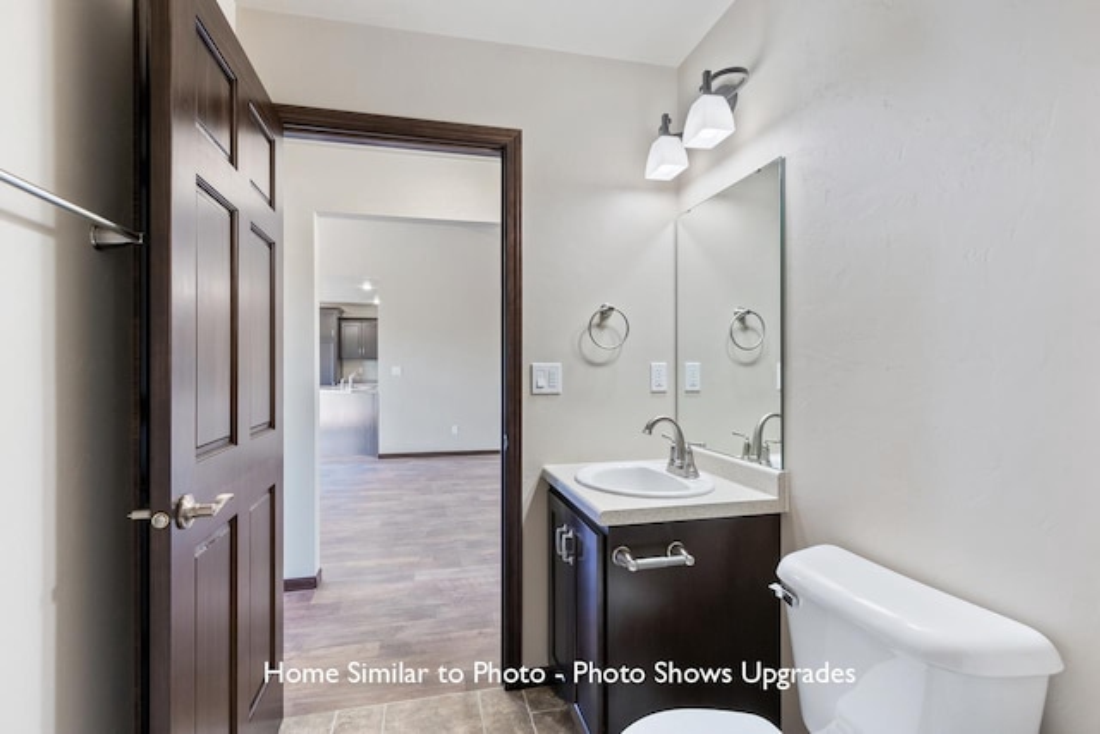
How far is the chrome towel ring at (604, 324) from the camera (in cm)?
212.3
